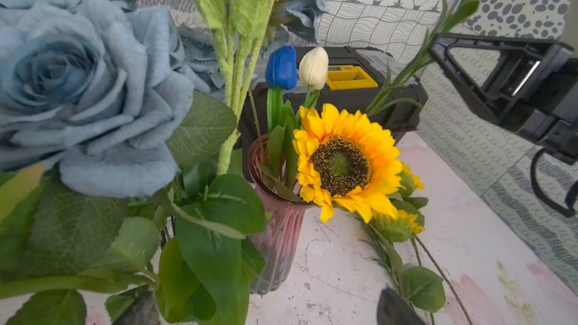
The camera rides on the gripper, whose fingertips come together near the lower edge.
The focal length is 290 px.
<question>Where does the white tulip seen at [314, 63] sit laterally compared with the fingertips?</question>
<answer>0.052 m to the right.</answer>
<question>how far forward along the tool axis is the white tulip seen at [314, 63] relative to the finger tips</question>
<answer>0.262 m.</answer>
